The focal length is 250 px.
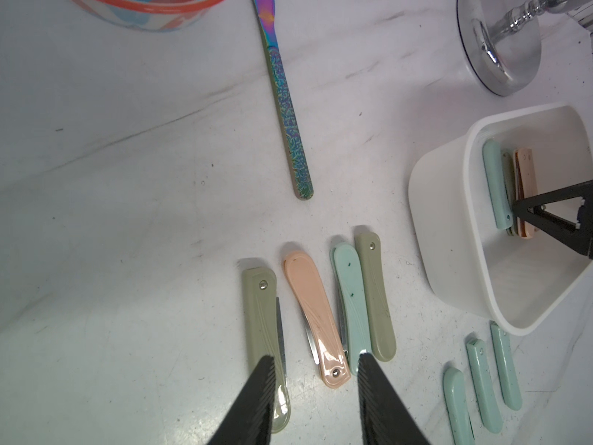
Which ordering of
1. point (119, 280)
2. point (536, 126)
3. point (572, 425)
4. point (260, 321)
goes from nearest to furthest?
point (119, 280), point (260, 321), point (536, 126), point (572, 425)

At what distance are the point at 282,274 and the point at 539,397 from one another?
397 millimetres

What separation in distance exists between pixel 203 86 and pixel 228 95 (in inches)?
0.62

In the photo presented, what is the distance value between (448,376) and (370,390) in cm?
23.1

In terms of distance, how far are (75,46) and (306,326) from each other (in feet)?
0.674

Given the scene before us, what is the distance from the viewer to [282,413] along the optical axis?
163 millimetres

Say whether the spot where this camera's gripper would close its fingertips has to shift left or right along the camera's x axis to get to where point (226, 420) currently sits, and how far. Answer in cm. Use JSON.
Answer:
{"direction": "left", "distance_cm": 2.2}

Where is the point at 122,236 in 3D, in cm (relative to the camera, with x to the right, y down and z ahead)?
(-9.5, 0.7, 14.1)

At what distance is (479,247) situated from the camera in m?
0.171

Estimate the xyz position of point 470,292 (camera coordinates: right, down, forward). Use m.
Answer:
(0.135, 0.051, 0.188)

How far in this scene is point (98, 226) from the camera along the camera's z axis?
13.7 centimetres

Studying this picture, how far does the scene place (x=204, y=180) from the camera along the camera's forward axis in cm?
16.0

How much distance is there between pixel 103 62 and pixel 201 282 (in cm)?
12.7

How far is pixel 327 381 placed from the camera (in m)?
0.179

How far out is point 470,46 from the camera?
0.278 metres

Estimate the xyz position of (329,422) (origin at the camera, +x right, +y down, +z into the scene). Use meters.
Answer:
(0.025, 0.141, 0.186)

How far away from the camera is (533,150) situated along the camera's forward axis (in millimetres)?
302

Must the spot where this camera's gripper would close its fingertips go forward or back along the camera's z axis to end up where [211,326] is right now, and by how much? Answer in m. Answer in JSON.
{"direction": "forward", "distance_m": 0.062}

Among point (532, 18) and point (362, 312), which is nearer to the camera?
point (362, 312)

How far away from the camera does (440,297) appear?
0.750 feet

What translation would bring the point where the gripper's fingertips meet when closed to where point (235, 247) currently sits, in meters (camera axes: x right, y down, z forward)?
(-0.044, -0.036, 0.071)

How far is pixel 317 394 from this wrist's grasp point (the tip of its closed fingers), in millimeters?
112

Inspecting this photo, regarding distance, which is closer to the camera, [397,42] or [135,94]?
[135,94]

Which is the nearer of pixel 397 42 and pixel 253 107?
pixel 253 107

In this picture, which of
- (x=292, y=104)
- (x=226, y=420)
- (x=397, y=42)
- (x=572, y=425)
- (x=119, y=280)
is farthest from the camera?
(x=572, y=425)

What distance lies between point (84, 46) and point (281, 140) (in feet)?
0.381

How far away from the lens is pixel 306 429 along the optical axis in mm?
179
